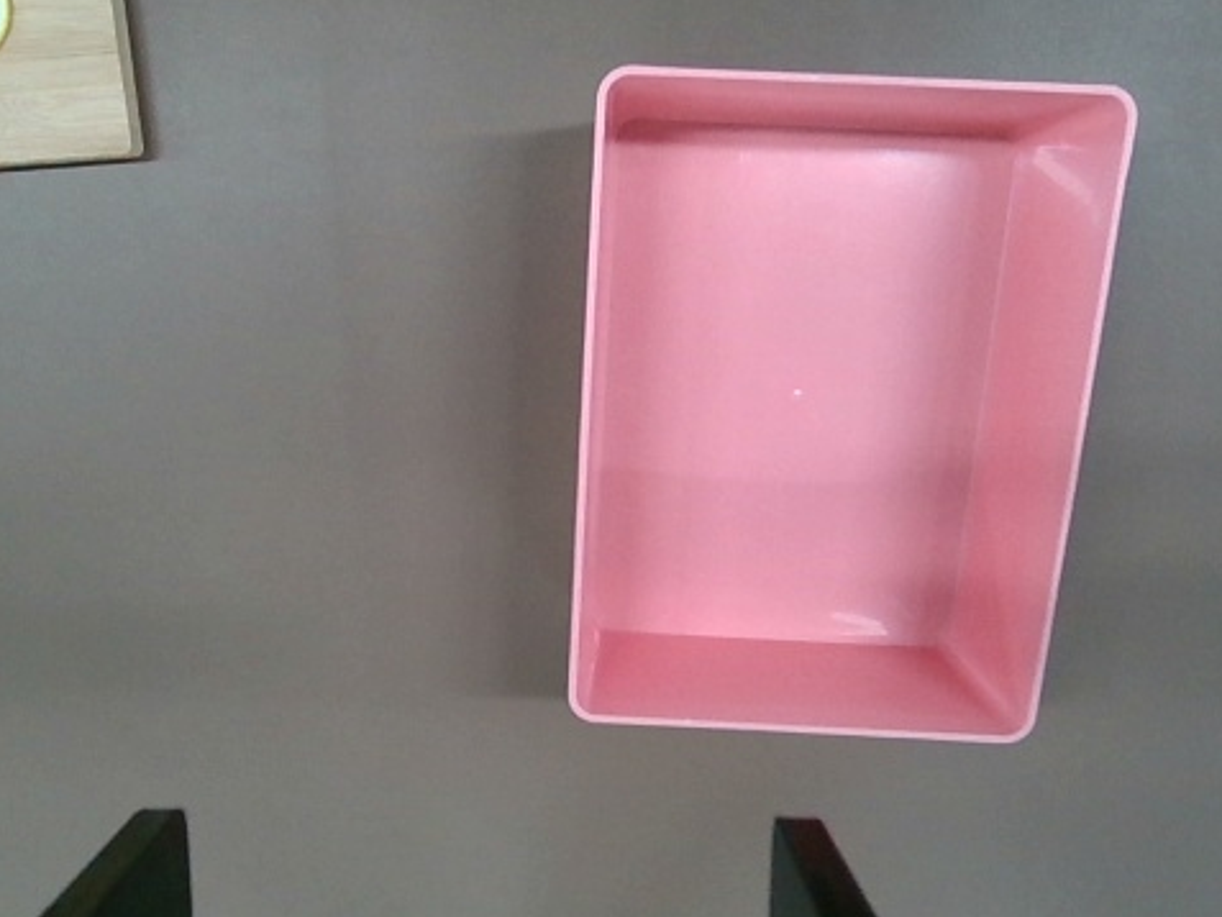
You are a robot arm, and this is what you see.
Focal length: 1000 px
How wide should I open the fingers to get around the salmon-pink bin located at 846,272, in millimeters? around 261 mm
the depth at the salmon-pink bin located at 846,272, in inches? around 21.8 in
